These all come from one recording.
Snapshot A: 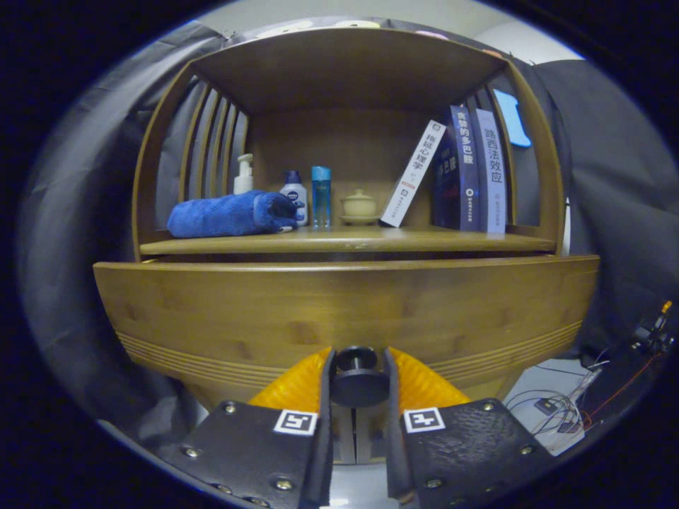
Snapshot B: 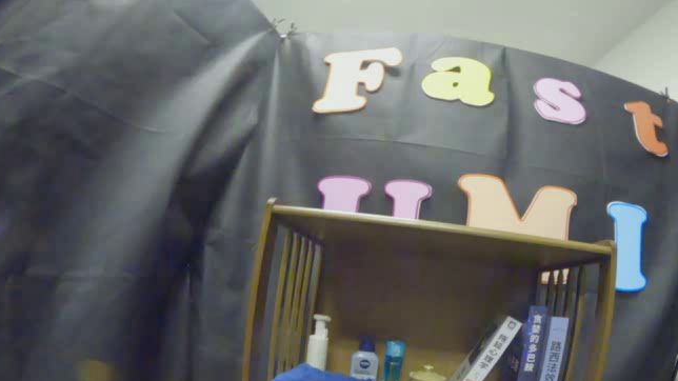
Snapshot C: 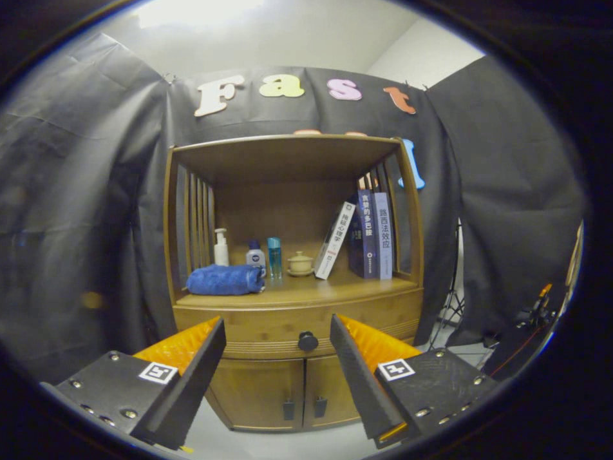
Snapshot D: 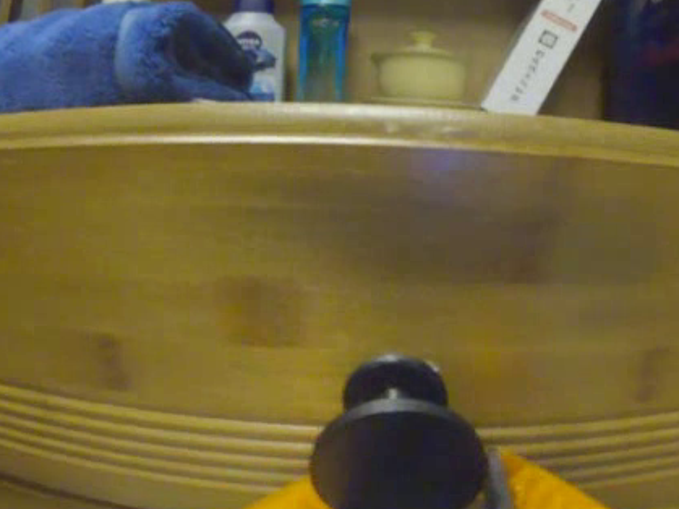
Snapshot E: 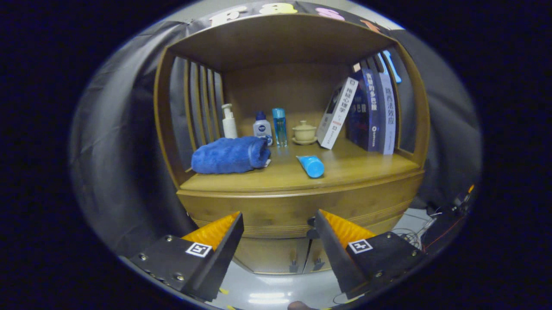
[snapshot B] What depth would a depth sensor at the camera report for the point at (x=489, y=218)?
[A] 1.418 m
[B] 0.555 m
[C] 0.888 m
[C]
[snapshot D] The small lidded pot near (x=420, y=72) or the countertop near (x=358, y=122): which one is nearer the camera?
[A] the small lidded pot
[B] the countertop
[B]
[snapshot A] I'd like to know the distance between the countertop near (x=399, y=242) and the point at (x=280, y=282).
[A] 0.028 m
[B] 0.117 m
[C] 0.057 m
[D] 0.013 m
[B]
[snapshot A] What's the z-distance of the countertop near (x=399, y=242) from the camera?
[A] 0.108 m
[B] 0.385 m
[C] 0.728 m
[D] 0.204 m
[D]
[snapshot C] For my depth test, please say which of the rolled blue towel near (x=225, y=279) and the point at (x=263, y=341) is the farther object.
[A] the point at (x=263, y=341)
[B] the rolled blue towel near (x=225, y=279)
[B]
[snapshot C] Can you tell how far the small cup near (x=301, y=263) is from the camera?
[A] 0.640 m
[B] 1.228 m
[A]
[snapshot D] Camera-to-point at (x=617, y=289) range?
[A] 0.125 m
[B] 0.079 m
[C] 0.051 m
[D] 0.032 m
[A]
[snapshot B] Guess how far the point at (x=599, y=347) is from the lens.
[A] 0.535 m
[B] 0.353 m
[B]
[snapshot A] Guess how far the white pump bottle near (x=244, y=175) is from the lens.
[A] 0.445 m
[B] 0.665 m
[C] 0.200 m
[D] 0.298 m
[A]
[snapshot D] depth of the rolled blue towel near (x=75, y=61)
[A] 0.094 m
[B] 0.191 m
[B]
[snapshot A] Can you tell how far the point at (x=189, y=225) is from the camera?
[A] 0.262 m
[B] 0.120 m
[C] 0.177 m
[A]
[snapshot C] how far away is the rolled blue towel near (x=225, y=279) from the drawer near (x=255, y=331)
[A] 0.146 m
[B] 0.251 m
[A]
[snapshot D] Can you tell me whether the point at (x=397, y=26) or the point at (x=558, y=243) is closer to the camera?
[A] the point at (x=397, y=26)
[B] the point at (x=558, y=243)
[B]
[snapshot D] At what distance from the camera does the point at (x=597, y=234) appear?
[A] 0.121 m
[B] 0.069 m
[A]
